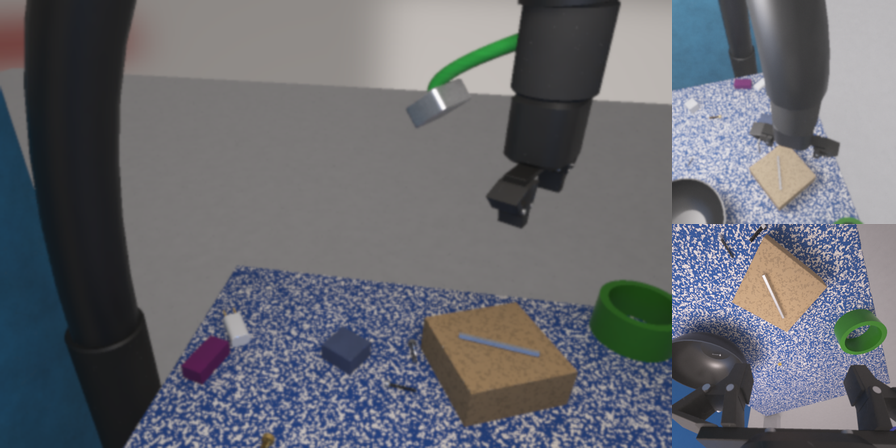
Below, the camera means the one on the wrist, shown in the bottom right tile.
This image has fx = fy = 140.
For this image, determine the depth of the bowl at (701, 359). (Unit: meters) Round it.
0.40 m
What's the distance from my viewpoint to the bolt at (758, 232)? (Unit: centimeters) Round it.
22 cm
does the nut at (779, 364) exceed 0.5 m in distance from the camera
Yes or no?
No
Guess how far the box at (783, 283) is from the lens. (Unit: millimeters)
224 mm
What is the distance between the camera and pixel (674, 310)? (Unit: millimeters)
308 mm
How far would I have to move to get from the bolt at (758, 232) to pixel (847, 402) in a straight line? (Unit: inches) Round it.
110 in
